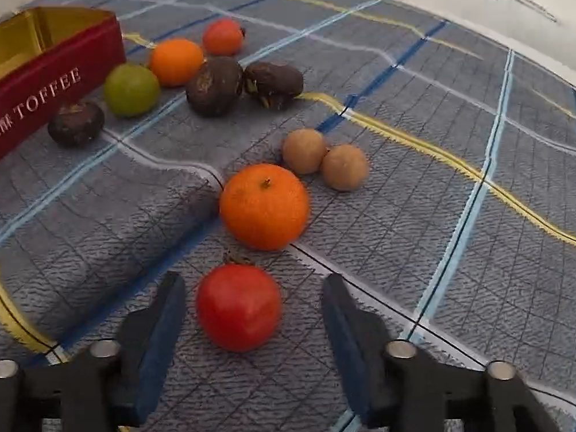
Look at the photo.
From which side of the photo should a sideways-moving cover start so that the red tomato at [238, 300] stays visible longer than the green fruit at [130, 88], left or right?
left

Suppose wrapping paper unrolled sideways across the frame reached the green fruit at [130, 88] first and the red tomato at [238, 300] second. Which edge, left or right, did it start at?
left

